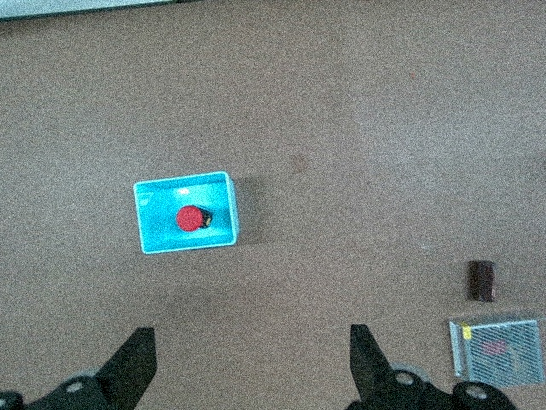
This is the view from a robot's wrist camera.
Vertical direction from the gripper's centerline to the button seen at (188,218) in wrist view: up
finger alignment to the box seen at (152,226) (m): left by 0.188 / up by 0.002
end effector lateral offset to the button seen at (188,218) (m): left by 0.114
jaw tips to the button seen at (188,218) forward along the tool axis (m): 0.312
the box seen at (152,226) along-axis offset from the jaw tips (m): 0.367
